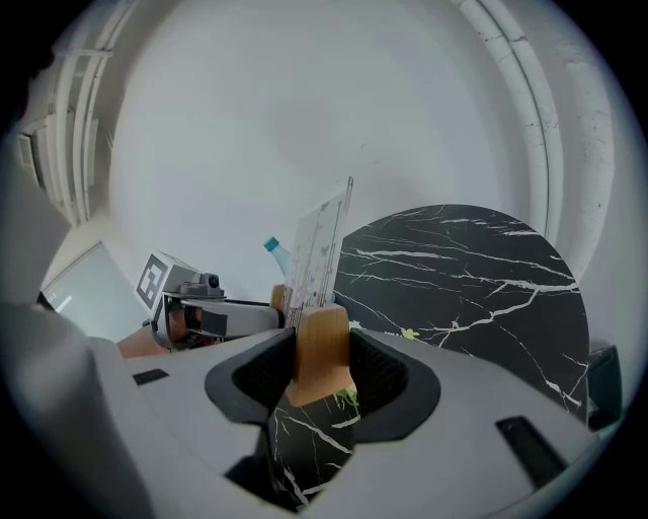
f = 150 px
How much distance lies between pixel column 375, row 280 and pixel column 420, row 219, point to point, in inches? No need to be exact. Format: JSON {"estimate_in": 10}
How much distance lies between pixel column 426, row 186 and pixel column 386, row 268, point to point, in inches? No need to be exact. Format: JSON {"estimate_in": 16}
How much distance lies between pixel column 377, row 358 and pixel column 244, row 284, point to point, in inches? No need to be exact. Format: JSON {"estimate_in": 43}
